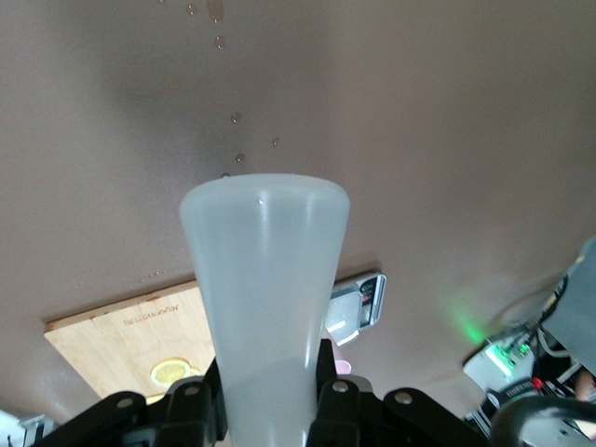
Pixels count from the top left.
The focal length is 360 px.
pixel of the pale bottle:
(265,278)
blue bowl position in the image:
Can't see any blue bowl.
